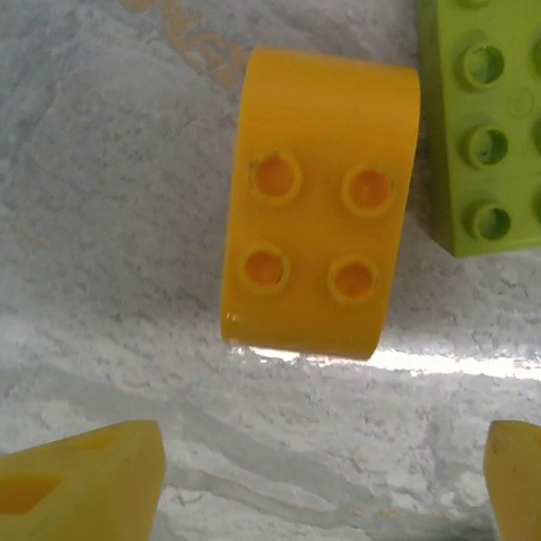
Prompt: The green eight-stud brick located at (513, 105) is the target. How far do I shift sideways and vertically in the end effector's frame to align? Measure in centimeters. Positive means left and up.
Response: [-4, 6]

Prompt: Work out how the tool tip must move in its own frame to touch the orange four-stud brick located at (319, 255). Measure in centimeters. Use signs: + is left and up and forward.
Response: [0, 4, 1]

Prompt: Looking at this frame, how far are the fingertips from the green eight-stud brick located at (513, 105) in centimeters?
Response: 8

